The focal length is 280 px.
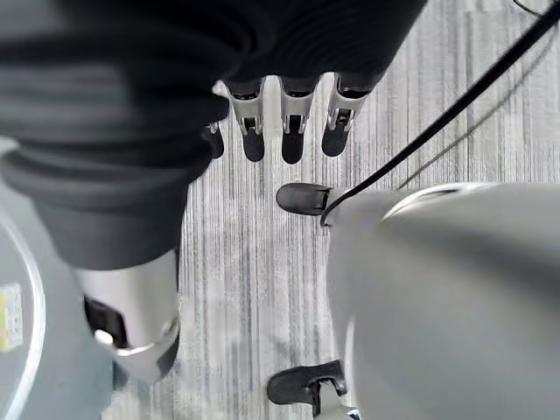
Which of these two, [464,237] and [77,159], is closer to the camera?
[77,159]

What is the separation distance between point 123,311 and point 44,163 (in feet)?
0.11

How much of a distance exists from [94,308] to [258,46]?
0.07 m

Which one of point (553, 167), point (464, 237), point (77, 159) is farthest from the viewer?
point (553, 167)

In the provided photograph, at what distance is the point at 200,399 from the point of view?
1.910ft

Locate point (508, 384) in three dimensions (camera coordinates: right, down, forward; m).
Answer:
(0.073, 0.048, 0.082)

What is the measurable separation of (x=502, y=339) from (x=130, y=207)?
0.382 ft

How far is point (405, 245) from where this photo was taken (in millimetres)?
114

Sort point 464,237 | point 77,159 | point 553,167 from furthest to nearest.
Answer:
point 553,167
point 464,237
point 77,159

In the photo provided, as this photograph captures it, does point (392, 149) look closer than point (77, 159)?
No

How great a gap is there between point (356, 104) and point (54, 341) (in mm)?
481

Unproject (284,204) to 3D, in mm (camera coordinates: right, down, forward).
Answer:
(37, -37, 544)

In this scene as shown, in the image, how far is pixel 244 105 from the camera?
0.13 metres

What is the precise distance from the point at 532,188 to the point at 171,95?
0.17m

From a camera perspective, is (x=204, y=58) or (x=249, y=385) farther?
(x=249, y=385)

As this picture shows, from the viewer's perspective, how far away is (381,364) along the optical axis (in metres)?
0.13

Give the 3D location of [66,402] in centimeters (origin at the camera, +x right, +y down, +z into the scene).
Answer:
(-29.8, 26.8, 40.8)

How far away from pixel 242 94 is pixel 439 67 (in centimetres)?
61.6

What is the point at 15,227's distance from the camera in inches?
13.58

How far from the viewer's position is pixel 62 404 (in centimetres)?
40.2

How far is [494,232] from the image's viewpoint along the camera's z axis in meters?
0.12

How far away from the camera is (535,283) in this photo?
0.303 ft

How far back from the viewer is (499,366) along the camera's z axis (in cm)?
8.6
